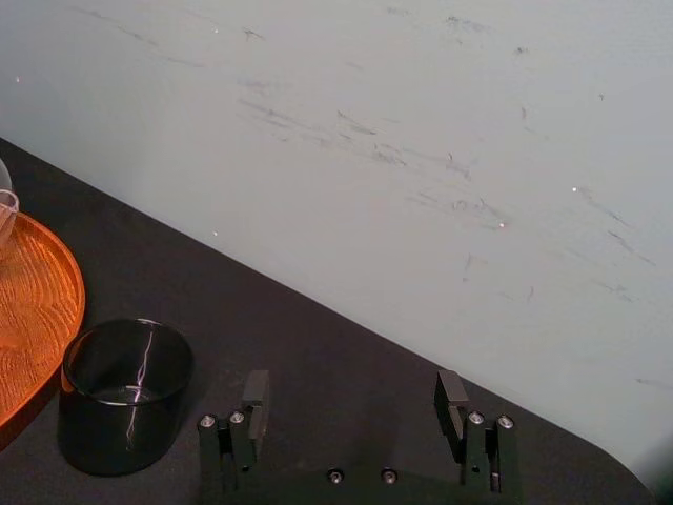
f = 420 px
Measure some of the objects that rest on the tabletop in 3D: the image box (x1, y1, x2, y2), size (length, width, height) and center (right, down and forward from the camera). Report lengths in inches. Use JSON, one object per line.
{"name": "black glass cup", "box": [58, 320, 193, 476], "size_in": [2.7, 2.5, 2.2], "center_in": [-4.8, 3.2, 9.3]}

